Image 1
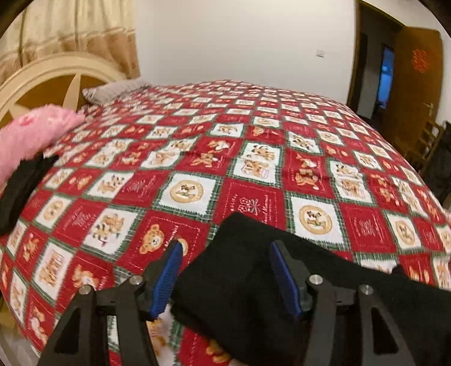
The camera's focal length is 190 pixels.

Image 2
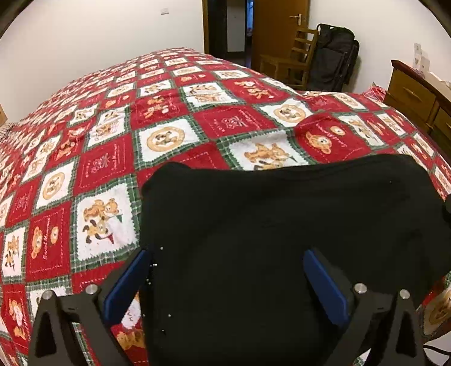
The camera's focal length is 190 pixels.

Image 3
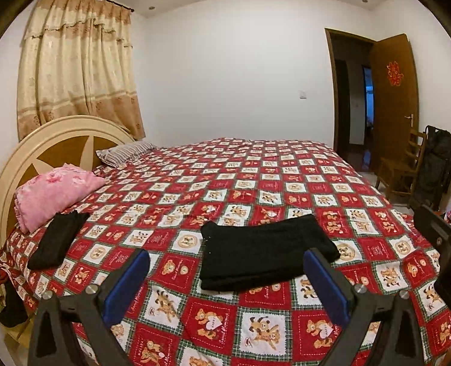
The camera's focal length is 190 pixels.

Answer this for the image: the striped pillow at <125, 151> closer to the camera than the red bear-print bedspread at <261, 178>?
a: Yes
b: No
b

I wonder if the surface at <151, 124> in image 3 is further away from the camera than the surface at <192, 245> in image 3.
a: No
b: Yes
b

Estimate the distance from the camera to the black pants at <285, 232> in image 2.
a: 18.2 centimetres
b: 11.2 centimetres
b

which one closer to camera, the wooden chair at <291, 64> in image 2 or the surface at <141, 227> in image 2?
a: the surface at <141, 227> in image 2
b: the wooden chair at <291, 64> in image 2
a

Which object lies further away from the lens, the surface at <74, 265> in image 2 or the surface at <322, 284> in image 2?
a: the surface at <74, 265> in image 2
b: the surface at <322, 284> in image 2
a

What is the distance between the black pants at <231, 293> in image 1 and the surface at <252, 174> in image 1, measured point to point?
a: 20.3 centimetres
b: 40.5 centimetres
a

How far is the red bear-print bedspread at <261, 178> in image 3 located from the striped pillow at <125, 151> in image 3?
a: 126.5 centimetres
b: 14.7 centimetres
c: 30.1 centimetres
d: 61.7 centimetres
a

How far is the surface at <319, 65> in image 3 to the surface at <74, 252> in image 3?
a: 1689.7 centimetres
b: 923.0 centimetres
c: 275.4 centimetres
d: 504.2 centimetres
c

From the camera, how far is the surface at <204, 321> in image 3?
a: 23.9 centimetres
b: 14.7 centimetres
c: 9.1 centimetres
a

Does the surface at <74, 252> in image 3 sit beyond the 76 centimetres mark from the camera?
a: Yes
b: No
b

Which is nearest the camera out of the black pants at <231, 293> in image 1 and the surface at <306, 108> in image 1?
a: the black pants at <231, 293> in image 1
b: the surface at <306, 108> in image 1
a

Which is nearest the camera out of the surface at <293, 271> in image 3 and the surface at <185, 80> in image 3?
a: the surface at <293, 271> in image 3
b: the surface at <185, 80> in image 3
a

